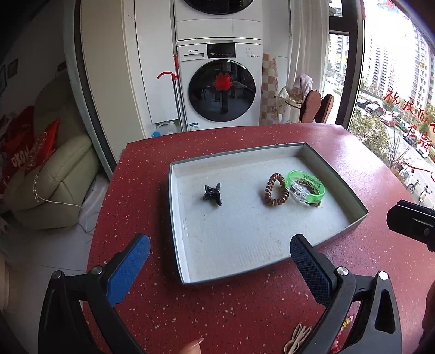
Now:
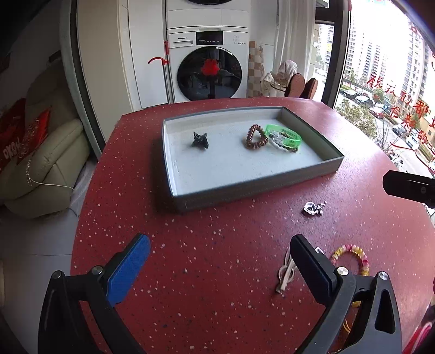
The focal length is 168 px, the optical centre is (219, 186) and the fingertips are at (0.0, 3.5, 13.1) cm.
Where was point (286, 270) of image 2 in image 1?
[292, 344]
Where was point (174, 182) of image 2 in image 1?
[184, 251]
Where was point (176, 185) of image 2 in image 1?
[186, 256]
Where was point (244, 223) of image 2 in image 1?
[256, 300]
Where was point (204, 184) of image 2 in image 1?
[216, 257]
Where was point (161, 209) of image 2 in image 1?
[170, 280]
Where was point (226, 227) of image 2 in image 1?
[238, 305]
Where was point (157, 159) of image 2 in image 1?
[164, 213]
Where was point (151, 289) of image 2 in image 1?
out of view
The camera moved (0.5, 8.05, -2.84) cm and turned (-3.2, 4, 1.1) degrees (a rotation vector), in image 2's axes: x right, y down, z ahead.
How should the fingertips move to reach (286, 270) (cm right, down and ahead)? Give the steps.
In image 1: (292, 344)
Lens distortion: too large to triangulate
Depth: about 15.5 cm
Right of the camera: about 7.3 cm
Down from the camera: about 9.0 cm
Offset = (right, down, depth) - fingertips = (7.3, 9.0, 15.5) - (0.0, 3.5, 13.1) = (7.3, 5.5, 2.4) cm
Would closing now pinch that exact spot? no
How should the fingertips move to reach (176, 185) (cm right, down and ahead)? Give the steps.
In image 1: (186, 256)
Lens distortion: too large to triangulate
Depth: about 23.8 cm
Right of the camera = (x - centre x) * depth / focal length = (176 - 219) * 23.8 / 168 = -6.1 cm
Down from the camera = (y - centre y) * depth / focal length = (185 - 186) * 23.8 / 168 = -0.1 cm
Offset = (right, down, depth) - fingertips = (-6.1, -0.1, 23.8) - (0.0, 3.5, 13.1) = (-6.1, -3.6, 10.7) cm
Would closing now pinch that exact spot? no
